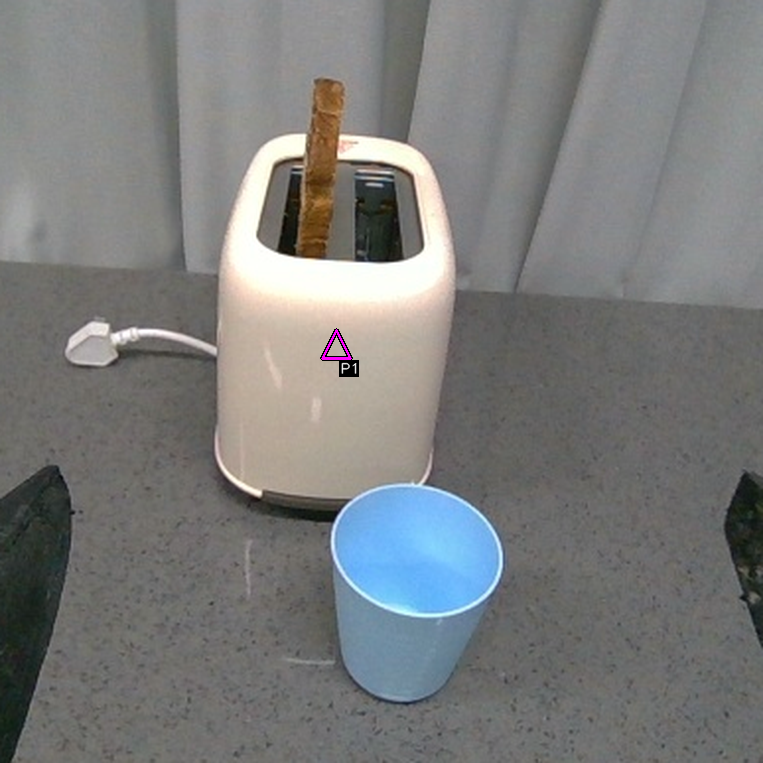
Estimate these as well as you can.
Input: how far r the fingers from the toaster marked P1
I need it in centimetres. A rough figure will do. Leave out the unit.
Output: 31
